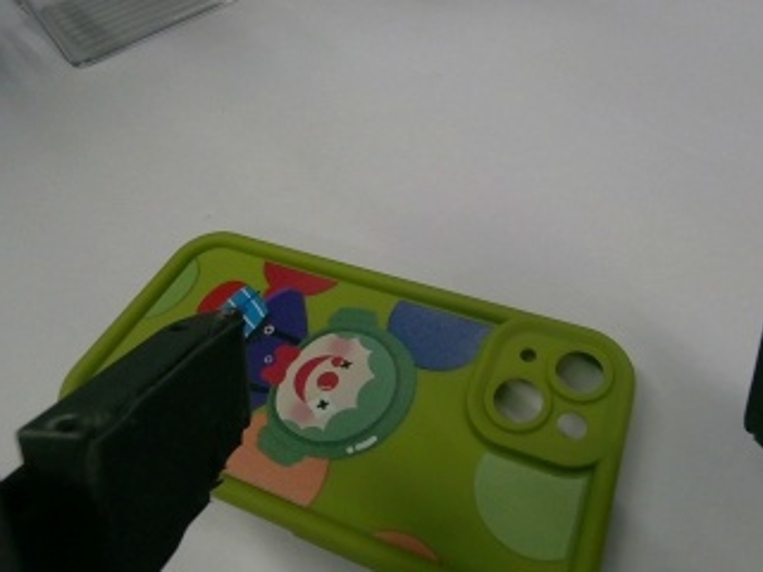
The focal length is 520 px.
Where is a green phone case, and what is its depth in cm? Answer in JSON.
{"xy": [418, 418], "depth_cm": 13.5}
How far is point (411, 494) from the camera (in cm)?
12.3
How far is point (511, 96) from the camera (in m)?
0.235
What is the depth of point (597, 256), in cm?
17.5
